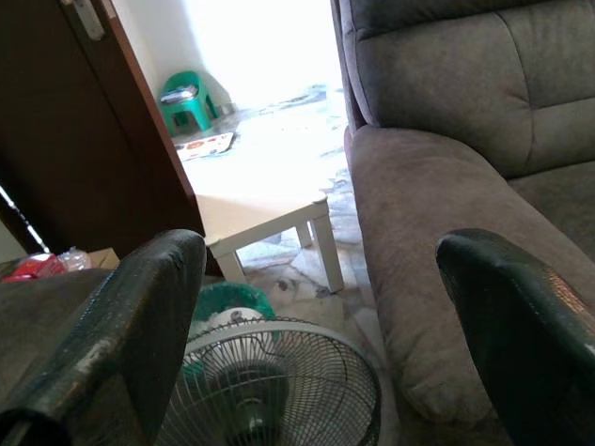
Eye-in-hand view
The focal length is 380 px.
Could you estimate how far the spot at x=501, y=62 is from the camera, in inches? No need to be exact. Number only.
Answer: 28
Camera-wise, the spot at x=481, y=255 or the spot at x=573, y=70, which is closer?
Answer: spot at x=481, y=255
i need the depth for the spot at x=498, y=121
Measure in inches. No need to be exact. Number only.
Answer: 29
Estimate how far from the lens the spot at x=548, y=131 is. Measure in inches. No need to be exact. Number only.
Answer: 29
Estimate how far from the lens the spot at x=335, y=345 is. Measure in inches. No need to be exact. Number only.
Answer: 18
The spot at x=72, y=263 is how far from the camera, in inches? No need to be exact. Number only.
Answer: 34
